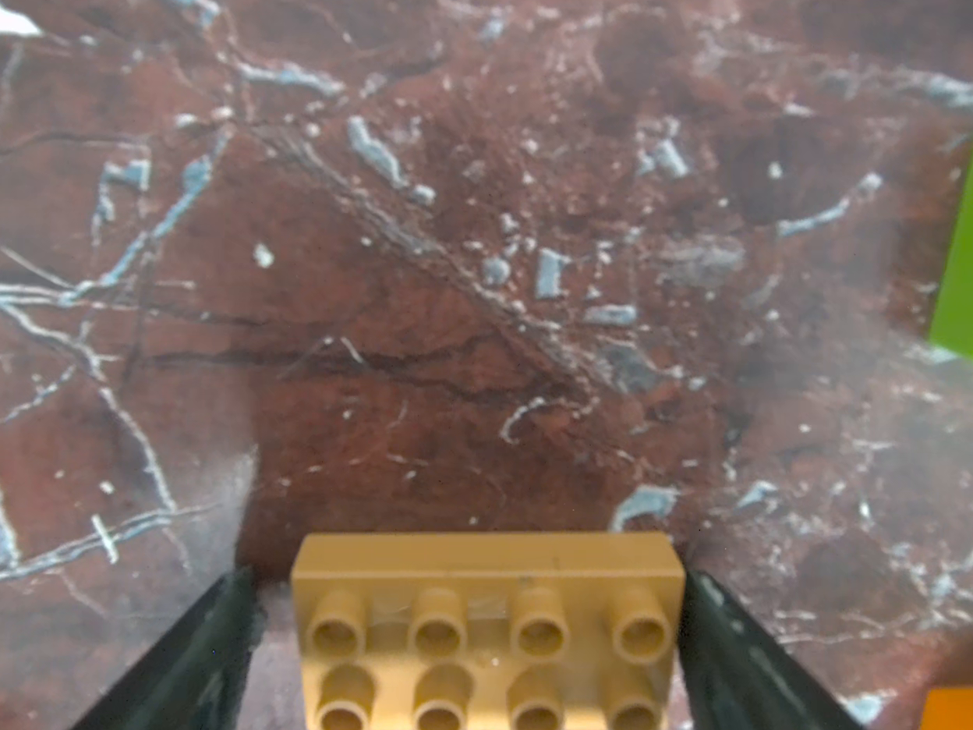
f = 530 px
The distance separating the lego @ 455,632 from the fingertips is 11mm.
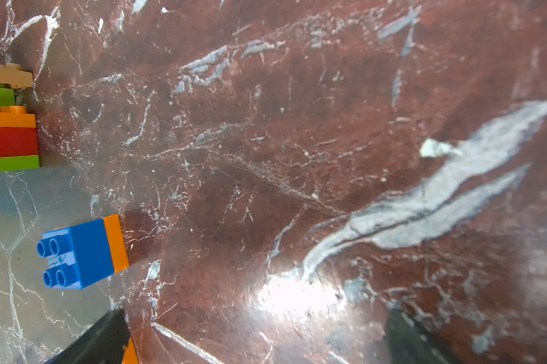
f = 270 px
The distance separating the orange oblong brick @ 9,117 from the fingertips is 218mm.
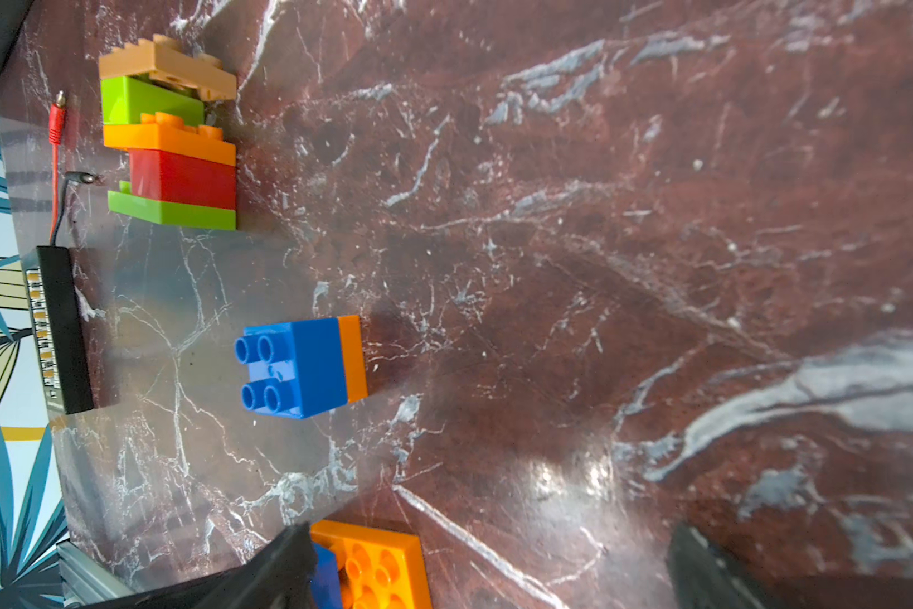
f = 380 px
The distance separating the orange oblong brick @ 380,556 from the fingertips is 75mm.
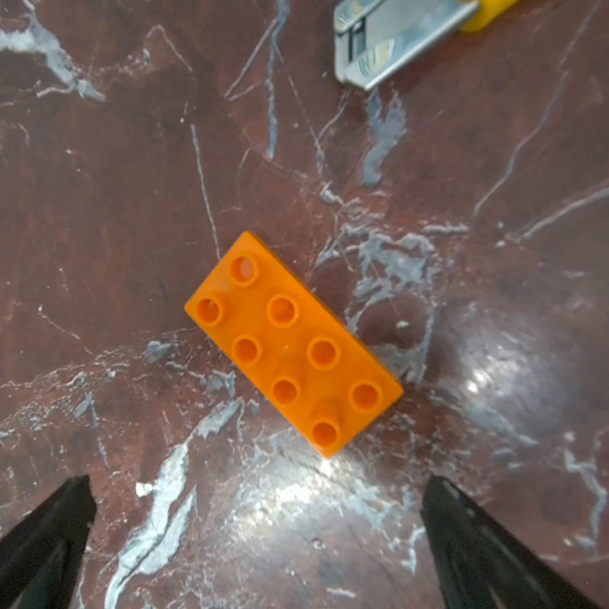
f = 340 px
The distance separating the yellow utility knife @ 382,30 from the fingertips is 117mm.
